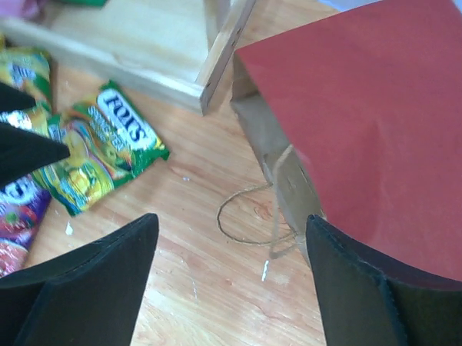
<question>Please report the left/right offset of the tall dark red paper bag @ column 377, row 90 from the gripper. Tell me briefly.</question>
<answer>From here, 0.138 m to the right.</answer>
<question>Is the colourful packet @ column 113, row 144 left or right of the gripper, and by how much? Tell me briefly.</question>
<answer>Around 0.159 m to the left.</answer>
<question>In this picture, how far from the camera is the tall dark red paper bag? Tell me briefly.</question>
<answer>About 0.293 m from the camera.</answer>
